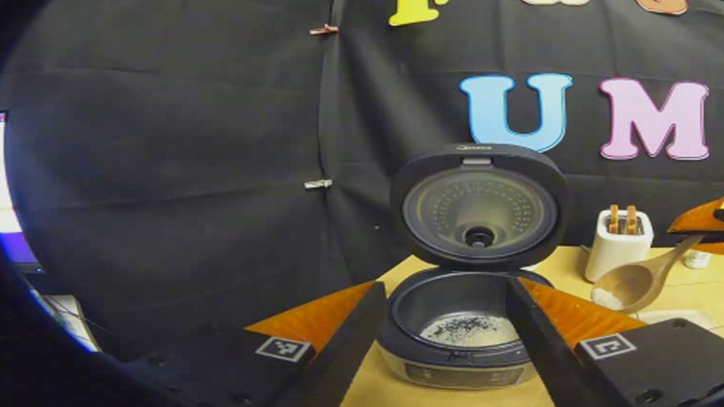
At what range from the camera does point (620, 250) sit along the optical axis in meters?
0.465

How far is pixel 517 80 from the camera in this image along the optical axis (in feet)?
2.346

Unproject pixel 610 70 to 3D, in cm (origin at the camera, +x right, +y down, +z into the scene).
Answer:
(66.2, -40.3, 55.5)

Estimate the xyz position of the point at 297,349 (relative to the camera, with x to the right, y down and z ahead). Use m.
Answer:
(-0.024, 0.053, 0.088)

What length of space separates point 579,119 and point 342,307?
84.5cm

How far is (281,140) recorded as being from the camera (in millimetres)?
1014

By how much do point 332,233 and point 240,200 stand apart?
0.443m

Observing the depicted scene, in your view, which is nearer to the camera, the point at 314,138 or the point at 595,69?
the point at 595,69

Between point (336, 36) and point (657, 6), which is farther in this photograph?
point (336, 36)

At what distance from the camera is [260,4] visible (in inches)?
31.40

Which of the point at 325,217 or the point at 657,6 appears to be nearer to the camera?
the point at 657,6

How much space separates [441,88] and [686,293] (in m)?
0.934

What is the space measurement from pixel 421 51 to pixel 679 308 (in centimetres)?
106.2

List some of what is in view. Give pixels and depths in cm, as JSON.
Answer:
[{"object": "open cooker", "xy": [468, 312], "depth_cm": 46.9}]

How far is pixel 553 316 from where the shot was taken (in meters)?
0.098

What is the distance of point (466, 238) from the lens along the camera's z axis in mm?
444

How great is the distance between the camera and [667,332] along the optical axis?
0.170 feet

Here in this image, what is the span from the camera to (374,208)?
1119 mm
